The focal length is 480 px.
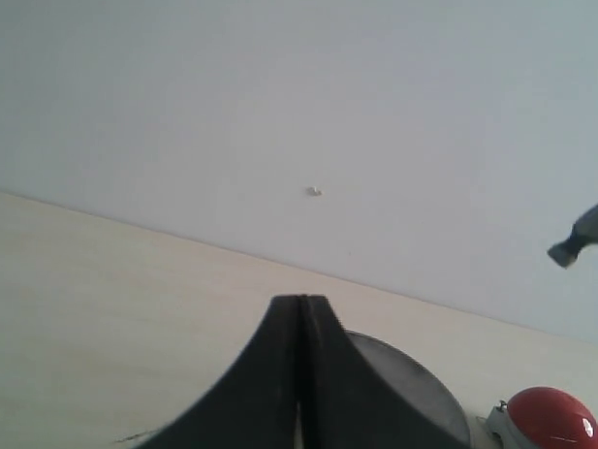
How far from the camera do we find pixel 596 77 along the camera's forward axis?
63.9 centimetres

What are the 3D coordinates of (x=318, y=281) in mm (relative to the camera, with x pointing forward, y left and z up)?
(716, -29, -85)

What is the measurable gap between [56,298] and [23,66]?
300 mm

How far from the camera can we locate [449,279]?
768 millimetres

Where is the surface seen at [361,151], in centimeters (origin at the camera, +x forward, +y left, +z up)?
(66.2, -8.8, 10.2)

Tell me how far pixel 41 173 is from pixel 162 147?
0.545ft

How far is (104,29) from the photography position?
1.869 feet

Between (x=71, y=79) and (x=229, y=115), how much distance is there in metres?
0.198

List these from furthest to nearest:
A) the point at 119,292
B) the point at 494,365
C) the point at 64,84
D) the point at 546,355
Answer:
the point at 546,355, the point at 494,365, the point at 64,84, the point at 119,292

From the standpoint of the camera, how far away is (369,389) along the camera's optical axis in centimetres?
7.8

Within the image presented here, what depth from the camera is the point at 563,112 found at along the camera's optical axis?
2.157 feet

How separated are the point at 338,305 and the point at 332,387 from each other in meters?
0.599

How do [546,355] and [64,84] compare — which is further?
[546,355]

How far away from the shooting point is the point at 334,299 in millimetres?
682

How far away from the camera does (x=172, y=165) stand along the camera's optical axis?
651mm

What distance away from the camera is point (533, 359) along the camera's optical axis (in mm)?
723

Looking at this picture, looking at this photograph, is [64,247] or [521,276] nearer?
[64,247]
